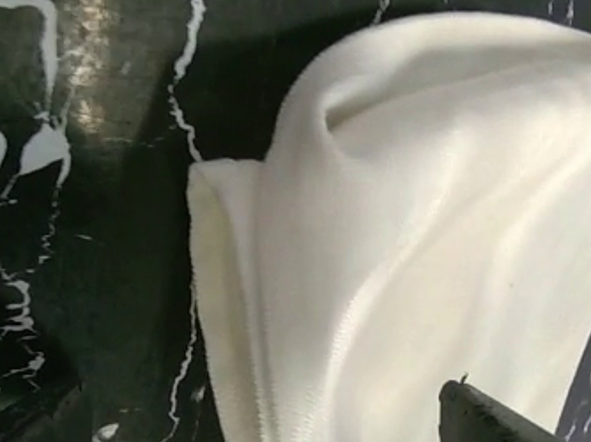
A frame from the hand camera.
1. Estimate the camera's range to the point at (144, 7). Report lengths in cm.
around 13 centimeters
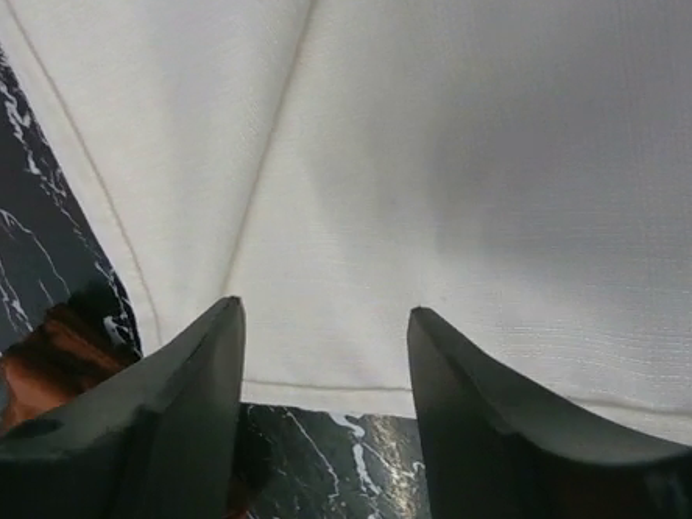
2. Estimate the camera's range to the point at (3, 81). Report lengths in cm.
around 24 centimeters
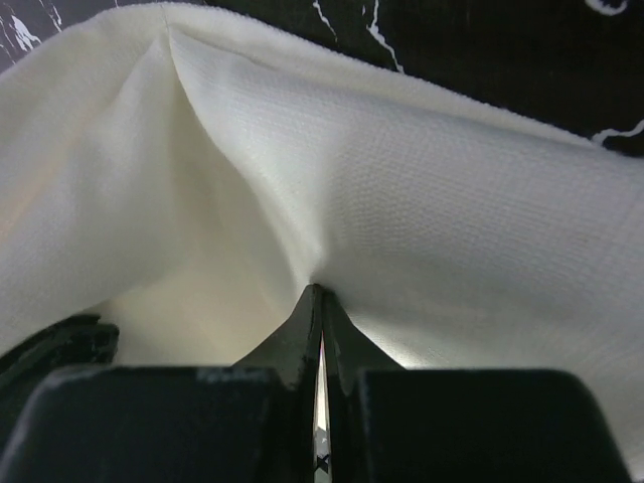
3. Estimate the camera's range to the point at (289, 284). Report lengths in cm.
around 14 centimeters
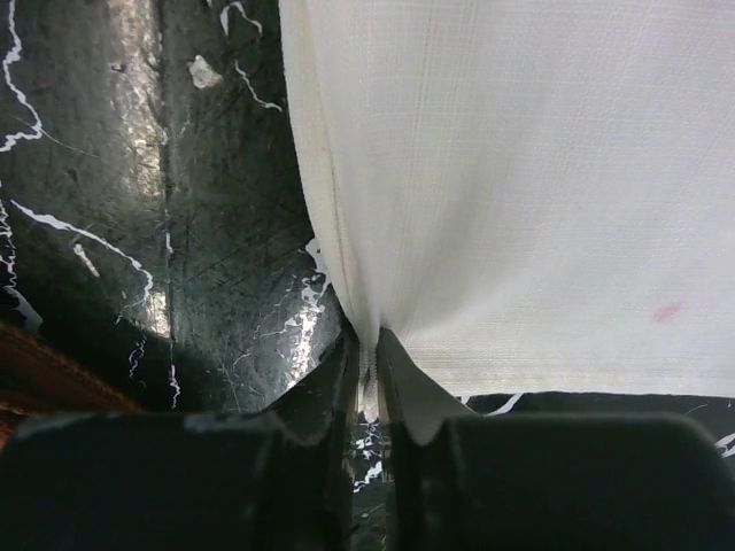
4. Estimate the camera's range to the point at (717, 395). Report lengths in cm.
around 18 centimeters
